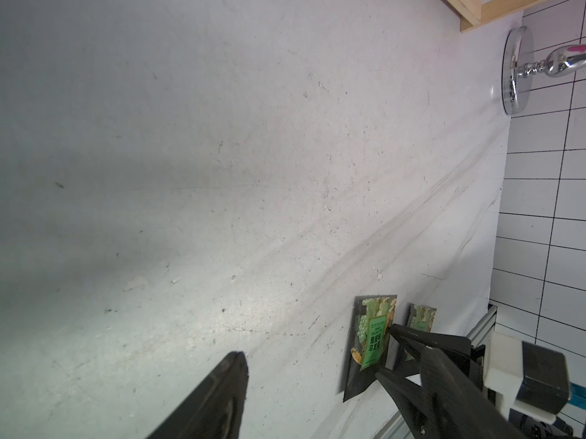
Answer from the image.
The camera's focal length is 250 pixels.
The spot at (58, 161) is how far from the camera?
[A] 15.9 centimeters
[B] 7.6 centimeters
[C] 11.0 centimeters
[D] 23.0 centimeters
[C]
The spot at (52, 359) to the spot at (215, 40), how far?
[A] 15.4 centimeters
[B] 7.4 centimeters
[A]
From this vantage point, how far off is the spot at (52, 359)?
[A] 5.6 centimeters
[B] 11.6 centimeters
[B]
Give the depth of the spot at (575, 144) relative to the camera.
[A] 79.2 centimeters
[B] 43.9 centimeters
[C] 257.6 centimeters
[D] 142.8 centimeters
[B]
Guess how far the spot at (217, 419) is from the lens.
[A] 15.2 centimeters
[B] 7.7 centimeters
[B]
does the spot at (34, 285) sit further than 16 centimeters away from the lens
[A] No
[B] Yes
[A]
